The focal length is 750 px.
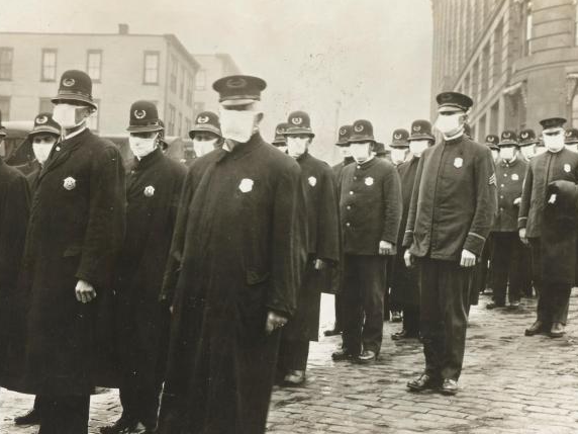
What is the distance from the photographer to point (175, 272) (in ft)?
15.1

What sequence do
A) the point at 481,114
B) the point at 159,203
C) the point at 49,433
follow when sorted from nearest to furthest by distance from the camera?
the point at 49,433 → the point at 159,203 → the point at 481,114

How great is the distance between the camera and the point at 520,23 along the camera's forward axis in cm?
3072

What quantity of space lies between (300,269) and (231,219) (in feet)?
1.69

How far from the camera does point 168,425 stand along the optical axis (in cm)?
426

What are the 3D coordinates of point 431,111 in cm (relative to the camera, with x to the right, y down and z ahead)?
(1351, -992, 7062)

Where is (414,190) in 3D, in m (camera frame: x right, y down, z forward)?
(1.24, -0.26, 7.38)

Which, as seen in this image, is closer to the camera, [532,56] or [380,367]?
[380,367]

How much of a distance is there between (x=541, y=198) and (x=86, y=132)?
6.16 metres

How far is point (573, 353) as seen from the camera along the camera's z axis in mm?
7976

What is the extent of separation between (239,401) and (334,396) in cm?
245

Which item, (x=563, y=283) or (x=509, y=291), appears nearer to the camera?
(x=563, y=283)

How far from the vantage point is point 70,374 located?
4.57 m

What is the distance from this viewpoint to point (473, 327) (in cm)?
981

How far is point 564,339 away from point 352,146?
3359 mm

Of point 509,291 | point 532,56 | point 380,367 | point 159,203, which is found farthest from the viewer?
point 532,56

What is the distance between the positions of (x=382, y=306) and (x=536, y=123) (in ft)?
71.2

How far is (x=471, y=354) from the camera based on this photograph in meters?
8.12

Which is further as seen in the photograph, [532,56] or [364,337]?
[532,56]

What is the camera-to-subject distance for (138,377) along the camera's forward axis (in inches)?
213

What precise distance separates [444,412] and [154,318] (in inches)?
94.3

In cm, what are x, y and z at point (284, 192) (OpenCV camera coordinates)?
(-3, -14, 425)

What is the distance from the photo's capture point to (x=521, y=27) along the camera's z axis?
30.6 metres
